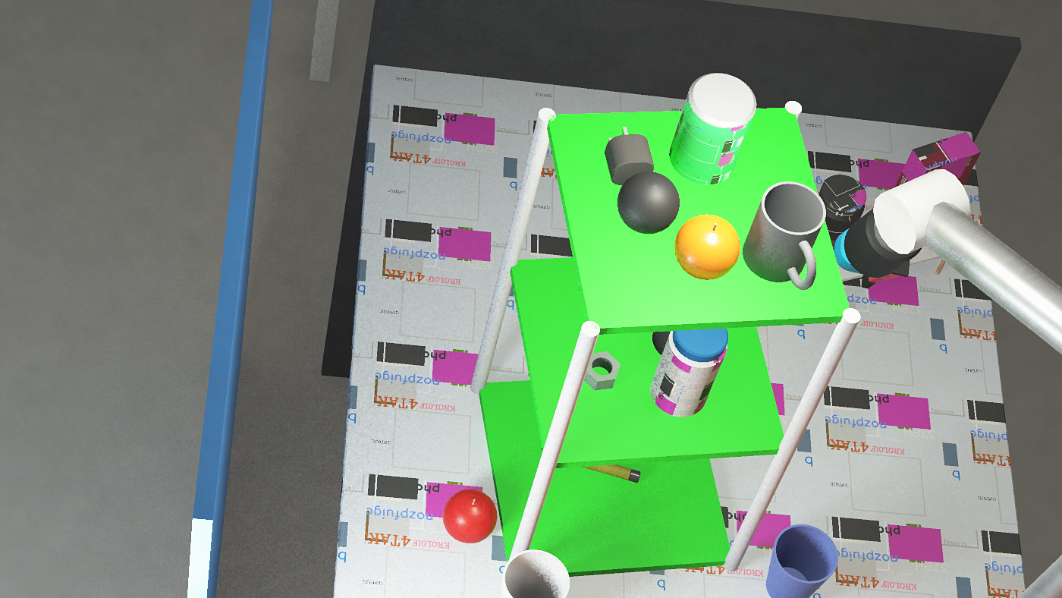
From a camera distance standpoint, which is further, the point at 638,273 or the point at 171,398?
the point at 171,398

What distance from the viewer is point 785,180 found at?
8.236ft

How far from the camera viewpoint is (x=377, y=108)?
3214 millimetres

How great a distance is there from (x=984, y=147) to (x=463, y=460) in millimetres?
1906

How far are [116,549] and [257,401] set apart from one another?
365 mm

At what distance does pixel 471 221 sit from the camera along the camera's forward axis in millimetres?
3128

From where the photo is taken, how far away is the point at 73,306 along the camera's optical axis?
3.94 m

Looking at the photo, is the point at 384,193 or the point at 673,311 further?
the point at 384,193

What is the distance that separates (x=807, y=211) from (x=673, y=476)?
61.8cm

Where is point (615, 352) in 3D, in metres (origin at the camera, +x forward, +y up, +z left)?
(2.688, -0.063, -0.100)

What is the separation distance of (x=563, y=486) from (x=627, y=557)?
125mm

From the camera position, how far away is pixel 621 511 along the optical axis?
2.89 m

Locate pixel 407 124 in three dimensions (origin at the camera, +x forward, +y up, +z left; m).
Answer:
(3.207, 0.246, 0.174)

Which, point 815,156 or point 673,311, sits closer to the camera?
point 673,311

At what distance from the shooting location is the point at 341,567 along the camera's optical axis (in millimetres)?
2802

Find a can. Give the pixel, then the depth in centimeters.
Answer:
(712,128), 240.6 centimeters

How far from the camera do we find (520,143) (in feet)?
10.56

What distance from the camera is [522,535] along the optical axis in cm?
271.2

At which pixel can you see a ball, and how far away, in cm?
[648, 203], 238.8 cm
